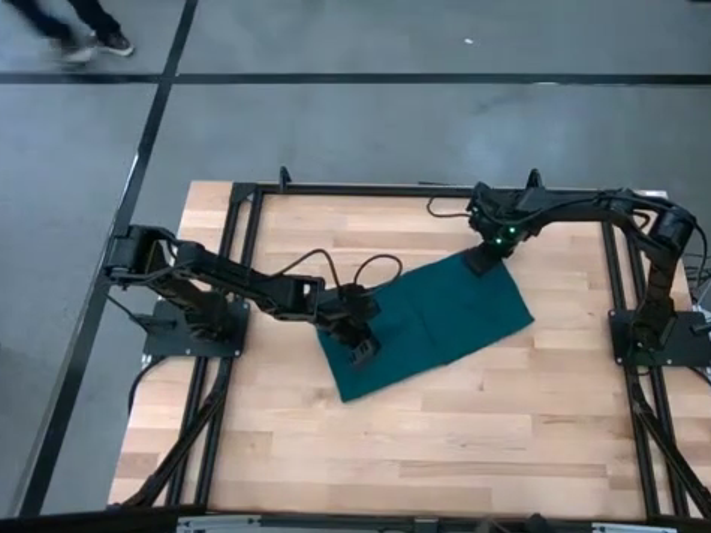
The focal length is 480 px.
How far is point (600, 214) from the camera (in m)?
0.770
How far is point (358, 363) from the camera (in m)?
0.883
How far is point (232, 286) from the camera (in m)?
0.753
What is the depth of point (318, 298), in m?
0.841
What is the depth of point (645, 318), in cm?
90.8
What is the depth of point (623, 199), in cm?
74.1
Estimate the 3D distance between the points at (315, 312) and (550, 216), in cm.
45.0
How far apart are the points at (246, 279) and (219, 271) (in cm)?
4.7
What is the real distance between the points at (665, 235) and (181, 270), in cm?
71.2
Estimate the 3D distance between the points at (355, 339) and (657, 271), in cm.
55.4
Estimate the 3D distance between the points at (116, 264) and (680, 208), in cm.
83.1
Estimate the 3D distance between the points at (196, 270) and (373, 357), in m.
0.346
